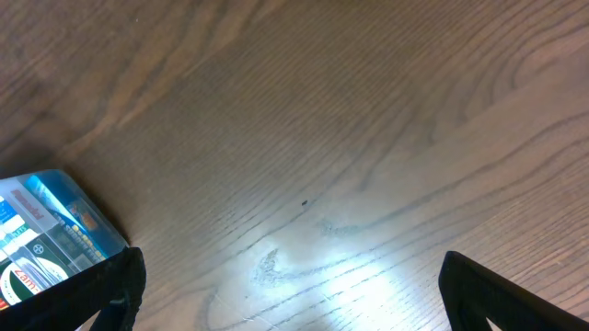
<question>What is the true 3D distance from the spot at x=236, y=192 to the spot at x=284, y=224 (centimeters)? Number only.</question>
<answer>5.6</answer>
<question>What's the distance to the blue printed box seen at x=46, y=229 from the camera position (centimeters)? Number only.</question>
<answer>23.9</answer>
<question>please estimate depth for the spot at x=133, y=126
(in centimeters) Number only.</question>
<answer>27.2</answer>
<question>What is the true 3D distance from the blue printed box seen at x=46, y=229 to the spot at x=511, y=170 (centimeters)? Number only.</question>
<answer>41.1</answer>
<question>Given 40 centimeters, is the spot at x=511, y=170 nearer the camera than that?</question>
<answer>yes</answer>
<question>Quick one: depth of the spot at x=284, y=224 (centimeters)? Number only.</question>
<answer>29.0</answer>
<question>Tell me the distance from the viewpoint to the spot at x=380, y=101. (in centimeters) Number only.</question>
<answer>26.8</answer>
